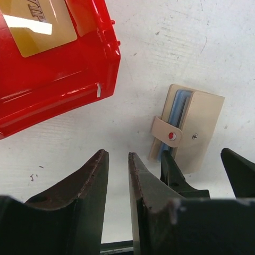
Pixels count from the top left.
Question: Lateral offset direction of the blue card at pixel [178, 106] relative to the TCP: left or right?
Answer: right

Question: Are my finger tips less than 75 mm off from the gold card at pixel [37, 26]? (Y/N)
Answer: N

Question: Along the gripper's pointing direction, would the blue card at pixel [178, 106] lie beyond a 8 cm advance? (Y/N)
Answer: Y

